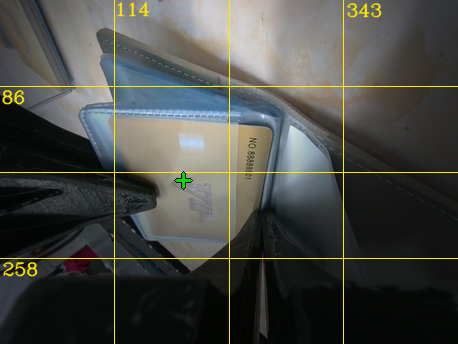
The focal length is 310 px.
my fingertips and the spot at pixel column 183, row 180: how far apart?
1.7 inches
